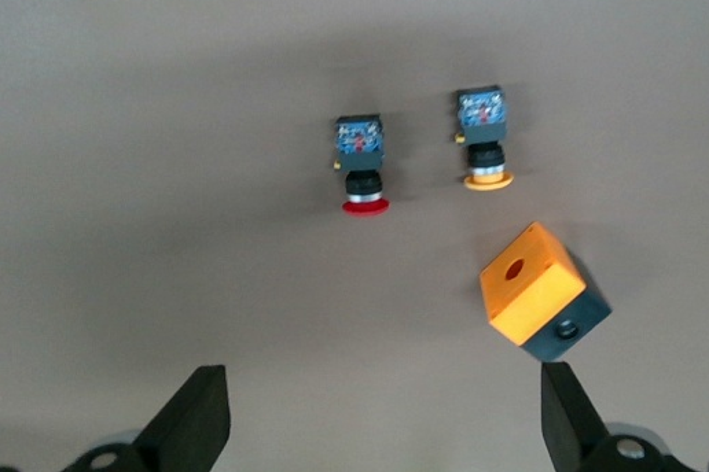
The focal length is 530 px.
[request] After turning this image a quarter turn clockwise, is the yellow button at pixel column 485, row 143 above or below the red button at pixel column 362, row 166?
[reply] below
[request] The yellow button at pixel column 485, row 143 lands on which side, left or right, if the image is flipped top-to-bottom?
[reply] right
